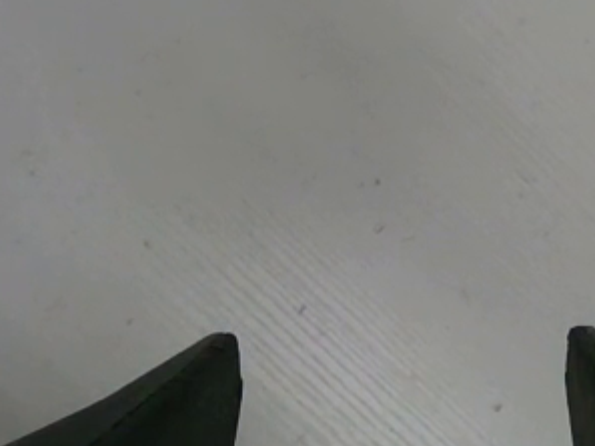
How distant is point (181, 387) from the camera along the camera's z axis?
118 millimetres

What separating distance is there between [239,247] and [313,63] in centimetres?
8.1

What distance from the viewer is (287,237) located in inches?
12.02

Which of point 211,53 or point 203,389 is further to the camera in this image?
point 211,53

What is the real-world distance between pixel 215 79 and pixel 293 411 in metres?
0.129

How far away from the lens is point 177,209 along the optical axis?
0.300 m

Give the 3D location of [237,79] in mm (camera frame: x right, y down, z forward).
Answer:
(-22, -55, 315)

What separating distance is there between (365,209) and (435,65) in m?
0.072

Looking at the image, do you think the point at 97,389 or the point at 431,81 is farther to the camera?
the point at 431,81

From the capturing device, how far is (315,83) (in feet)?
1.052

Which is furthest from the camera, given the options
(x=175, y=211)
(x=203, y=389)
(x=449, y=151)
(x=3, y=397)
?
(x=449, y=151)

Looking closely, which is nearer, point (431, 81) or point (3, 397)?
point (3, 397)

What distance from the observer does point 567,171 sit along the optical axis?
334mm

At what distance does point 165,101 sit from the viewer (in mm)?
308

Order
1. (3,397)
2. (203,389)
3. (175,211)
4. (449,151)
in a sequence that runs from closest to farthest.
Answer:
(203,389) < (3,397) < (175,211) < (449,151)

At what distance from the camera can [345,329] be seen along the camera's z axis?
0.302 meters

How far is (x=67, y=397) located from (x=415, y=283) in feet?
0.432

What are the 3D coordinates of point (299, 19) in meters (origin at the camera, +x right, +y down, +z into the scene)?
(0.002, -0.082, 0.325)

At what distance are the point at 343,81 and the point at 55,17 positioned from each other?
108 mm

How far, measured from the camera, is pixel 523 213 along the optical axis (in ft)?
1.069

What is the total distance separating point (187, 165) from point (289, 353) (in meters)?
0.079

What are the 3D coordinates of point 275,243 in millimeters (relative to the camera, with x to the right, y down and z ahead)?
(-8, 8, 304)

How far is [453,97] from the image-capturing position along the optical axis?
0.331 m
